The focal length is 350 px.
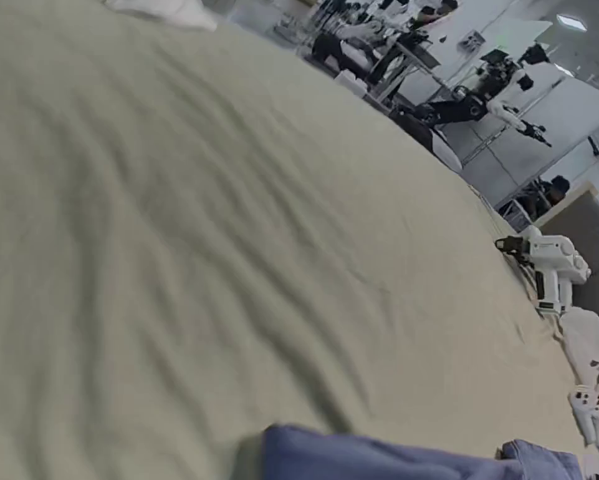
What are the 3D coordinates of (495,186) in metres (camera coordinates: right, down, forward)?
(1.750, -0.577, 2.930)

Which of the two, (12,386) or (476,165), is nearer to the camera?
(12,386)

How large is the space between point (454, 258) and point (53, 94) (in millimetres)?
566

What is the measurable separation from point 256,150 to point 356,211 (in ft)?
0.438

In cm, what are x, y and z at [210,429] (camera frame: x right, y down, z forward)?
(-4.6, 9.2, 15.3)

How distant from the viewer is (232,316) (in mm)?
210

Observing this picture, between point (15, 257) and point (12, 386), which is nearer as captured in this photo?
point (12, 386)

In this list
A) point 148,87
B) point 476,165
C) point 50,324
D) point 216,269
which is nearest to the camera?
point 50,324

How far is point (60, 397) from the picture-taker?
12.3 cm

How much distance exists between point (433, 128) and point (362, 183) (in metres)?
2.572

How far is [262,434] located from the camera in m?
0.167

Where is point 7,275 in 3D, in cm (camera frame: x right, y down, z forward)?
(-15.0, 0.7, 14.4)

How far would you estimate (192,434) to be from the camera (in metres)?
0.147

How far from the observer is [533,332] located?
0.624 m

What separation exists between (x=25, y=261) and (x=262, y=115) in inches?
14.04

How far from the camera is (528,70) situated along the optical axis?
2.289 metres

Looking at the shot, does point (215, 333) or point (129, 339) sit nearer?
point (129, 339)

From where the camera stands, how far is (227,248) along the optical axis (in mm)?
247

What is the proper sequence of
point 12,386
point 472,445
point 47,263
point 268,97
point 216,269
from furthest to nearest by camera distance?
point 268,97 → point 472,445 → point 216,269 → point 47,263 → point 12,386

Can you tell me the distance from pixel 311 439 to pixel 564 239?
0.890 meters

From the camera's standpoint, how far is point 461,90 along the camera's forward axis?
2.521 metres

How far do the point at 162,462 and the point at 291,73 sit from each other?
2.440 feet

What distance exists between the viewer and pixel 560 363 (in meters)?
0.652
